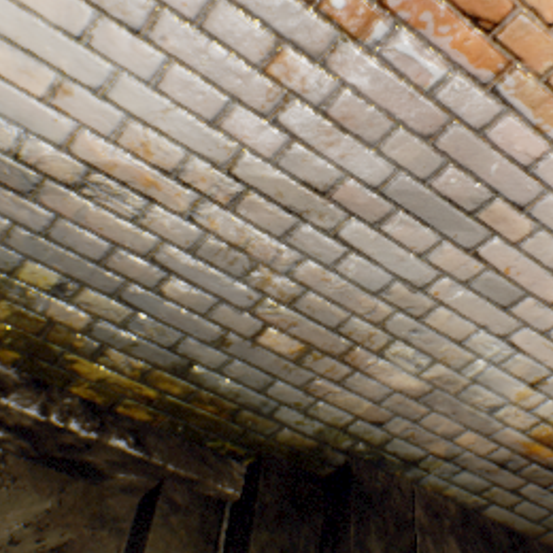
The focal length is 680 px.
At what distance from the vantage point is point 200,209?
171cm

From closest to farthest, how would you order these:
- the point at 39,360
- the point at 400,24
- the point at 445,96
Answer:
the point at 400,24 → the point at 445,96 → the point at 39,360

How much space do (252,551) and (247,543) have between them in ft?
0.12

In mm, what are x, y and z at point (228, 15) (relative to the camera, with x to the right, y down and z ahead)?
(-93, -528, 1336)

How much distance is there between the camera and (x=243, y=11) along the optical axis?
1.32 m

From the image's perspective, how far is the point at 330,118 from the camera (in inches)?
58.0

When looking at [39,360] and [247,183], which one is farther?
[39,360]

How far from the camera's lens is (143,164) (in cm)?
164

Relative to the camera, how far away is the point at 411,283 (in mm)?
1811

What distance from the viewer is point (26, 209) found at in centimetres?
178

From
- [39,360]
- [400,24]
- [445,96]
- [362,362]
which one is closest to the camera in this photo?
[400,24]

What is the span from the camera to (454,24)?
1269 mm

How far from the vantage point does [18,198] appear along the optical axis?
1.76 metres

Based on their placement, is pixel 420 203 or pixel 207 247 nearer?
pixel 420 203

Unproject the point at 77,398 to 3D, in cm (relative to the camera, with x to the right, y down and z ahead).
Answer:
(-58, 35, 230)

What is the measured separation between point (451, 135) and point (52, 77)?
87 centimetres

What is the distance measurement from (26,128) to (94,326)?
2.15 ft

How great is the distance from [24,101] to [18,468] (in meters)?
1.24

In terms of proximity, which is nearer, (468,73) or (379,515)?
(468,73)

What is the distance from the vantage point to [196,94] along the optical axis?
4.85 ft

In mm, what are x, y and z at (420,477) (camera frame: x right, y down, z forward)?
(520, 686, 2470)

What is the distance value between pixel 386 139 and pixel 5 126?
0.85 meters

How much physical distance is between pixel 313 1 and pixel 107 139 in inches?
23.2
